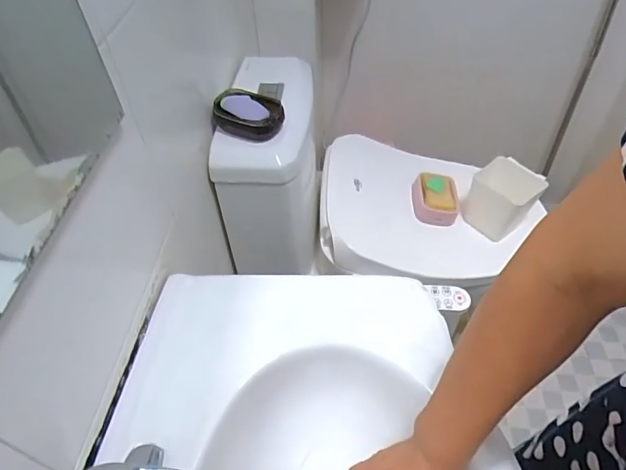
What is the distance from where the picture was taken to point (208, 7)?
1075mm

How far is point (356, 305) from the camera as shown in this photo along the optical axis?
54.6cm

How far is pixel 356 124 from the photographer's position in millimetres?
1627

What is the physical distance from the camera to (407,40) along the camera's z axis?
52.18 inches

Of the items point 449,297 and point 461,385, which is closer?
point 461,385

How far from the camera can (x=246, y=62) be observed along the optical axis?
0.910 meters

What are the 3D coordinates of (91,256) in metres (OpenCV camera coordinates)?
(-0.317, 0.030, 0.647)

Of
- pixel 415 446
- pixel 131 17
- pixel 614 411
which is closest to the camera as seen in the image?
pixel 415 446

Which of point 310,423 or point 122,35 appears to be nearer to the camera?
point 310,423

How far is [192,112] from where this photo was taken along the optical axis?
31.44 inches

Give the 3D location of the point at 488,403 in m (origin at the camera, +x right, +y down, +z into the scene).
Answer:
(0.142, 0.137, 0.366)

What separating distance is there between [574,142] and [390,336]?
1.237 metres

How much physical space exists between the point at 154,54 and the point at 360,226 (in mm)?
720

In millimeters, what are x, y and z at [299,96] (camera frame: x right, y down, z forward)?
(-31, -303, 986)

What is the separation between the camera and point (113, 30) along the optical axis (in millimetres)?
1100

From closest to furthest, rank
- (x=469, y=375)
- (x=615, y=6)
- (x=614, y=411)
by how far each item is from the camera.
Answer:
(x=469, y=375)
(x=614, y=411)
(x=615, y=6)

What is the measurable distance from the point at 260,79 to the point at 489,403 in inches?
30.83

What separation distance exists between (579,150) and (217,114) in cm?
124.1

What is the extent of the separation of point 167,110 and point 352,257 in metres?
0.436

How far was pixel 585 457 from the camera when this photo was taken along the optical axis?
0.534 meters

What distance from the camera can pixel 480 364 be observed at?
357 mm

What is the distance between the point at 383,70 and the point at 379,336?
109.9 cm
